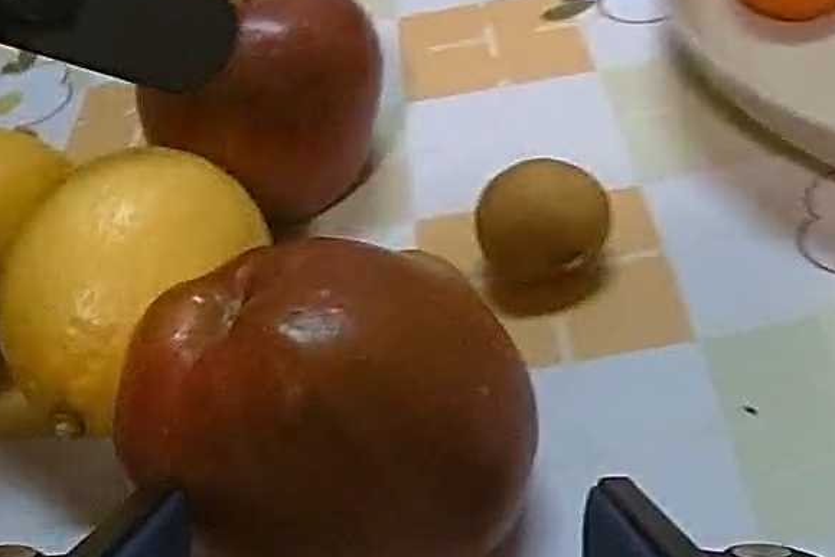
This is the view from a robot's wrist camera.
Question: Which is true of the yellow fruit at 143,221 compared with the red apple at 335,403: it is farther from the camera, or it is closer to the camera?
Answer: farther

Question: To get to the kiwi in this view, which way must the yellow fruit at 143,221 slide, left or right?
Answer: right

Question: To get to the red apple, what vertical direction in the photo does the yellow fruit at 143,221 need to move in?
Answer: down

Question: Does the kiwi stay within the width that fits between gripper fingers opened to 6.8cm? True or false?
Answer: true

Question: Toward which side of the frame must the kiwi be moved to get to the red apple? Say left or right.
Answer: left

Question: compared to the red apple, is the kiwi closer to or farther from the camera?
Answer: farther

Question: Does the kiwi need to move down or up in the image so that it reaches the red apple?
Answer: down

